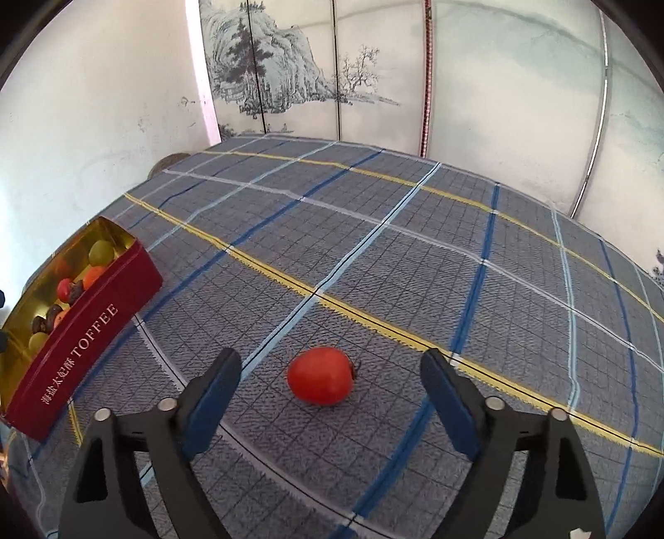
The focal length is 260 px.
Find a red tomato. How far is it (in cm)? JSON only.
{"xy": [319, 377], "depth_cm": 11.4}
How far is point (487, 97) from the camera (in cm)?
42.7
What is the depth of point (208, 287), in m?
0.194
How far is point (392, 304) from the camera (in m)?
0.175
